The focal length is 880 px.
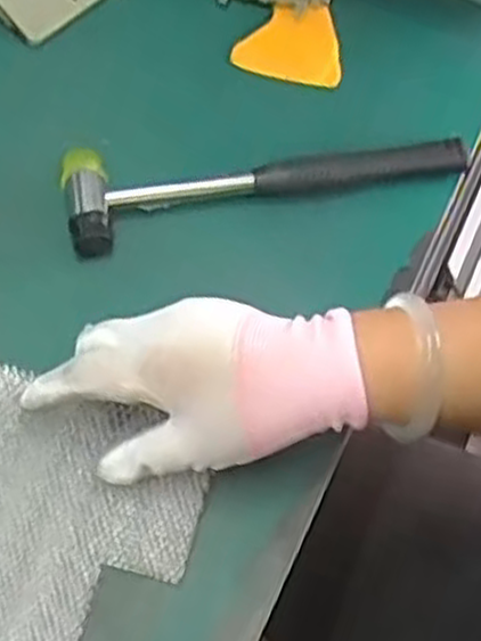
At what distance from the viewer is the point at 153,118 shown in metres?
0.582

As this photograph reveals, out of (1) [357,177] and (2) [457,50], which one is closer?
(1) [357,177]

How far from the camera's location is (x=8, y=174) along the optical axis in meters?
0.548

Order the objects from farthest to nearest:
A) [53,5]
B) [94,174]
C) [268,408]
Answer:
[53,5] > [94,174] > [268,408]

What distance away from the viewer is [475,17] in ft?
2.003

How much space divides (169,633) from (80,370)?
0.140 m

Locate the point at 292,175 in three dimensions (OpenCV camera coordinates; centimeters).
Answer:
(3.1, -8.6, 53.7)

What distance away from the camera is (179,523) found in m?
0.450

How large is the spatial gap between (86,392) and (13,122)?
0.717 feet

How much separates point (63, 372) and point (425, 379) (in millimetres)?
179

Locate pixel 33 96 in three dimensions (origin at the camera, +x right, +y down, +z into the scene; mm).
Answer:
(-131, -141, 567)

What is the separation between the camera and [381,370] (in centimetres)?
43.1

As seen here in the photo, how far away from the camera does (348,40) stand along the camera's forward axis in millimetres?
631

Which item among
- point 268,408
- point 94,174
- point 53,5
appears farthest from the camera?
point 53,5

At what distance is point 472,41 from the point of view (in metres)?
0.622

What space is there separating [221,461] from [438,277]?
380 mm

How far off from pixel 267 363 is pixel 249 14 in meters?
0.286

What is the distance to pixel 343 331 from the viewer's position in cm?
43.6

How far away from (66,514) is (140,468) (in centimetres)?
4.9

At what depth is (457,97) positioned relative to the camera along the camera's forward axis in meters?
0.641

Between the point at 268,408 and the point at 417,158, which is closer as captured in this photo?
the point at 268,408

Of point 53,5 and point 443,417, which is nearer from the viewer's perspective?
point 443,417

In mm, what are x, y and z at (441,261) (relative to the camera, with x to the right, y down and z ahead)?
(167, -48, 741)
